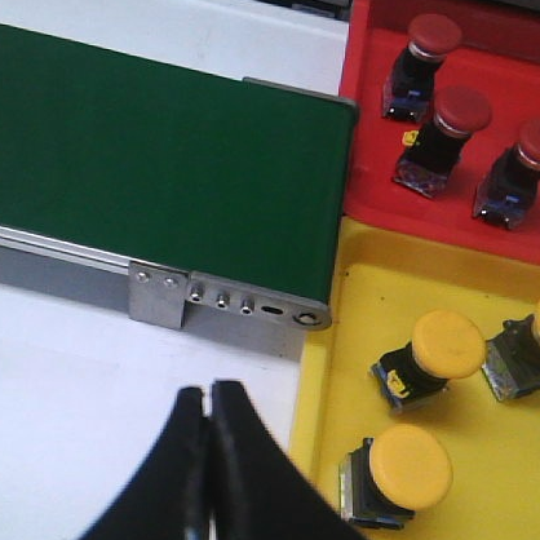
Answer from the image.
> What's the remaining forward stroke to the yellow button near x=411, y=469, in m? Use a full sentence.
Moving straight along its axis, the tool tip reaches the level of the yellow button near x=411, y=469 after 0.142 metres.
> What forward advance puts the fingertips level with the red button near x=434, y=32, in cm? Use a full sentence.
In the pointing direction, the distance still to close between the jaws and the red button near x=434, y=32 is 38.0 centimetres.
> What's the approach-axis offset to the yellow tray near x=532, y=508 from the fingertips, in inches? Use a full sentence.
The yellow tray near x=532, y=508 lies ahead of the gripper tips, along the gripper axis, by 7.6 inches.
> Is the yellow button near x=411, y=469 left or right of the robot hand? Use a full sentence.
The side of the gripper that the yellow button near x=411, y=469 is on is the right.
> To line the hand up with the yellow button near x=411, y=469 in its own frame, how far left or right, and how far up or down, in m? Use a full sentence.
The in-plane displacement from the gripper axis to the yellow button near x=411, y=469 amounts to 0.090 metres right and 0.120 metres down.
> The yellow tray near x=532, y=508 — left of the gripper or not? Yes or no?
no
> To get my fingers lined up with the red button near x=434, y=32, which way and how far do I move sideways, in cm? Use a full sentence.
The lateral move that lines the hand up with the red button near x=434, y=32 is 15.5 centimetres right.
